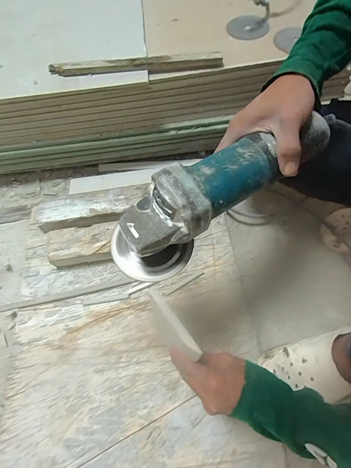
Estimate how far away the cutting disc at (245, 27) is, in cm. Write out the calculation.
Endpoints: (226, 28), (269, 26)
Actual size ≈ 10.4 cm
Apparent size = sqrt((269 - 226)^2 + (28 - 26)^2) = 43 px
Focal length ≈ 270 px
Depth = focal length * actual size / apparent size = 270 * 10.4 / 43 = 65.3 cm
